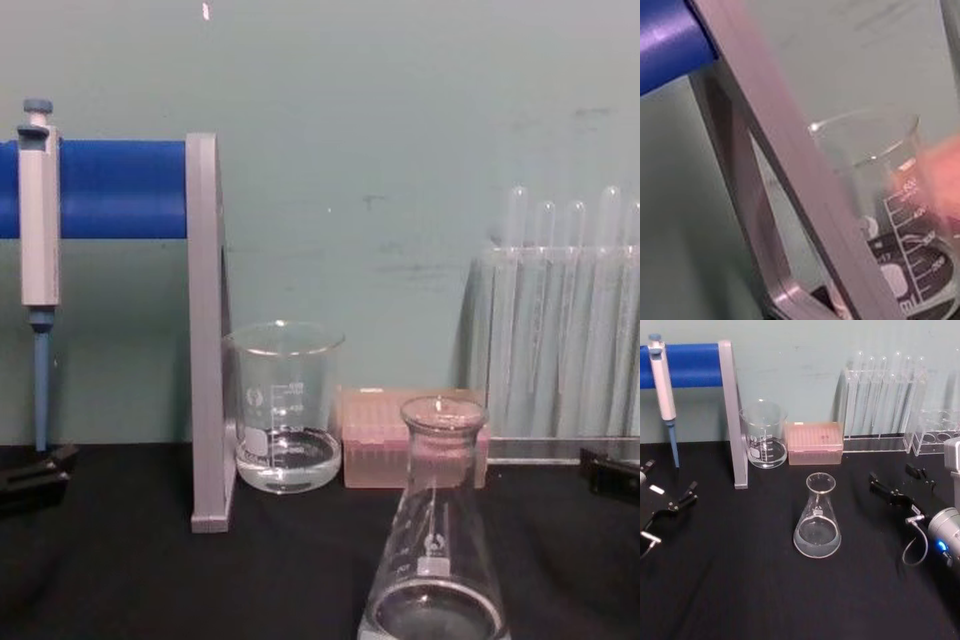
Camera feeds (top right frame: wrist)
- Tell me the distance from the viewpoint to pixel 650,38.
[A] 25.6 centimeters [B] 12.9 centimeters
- A
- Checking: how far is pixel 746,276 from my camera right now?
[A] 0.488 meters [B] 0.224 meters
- A
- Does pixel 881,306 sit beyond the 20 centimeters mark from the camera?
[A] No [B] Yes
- B
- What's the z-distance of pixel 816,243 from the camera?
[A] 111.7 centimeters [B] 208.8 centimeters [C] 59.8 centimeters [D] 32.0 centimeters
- D
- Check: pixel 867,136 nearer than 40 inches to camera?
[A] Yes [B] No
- A
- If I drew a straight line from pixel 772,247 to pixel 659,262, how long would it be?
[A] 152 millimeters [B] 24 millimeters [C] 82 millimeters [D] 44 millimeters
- C
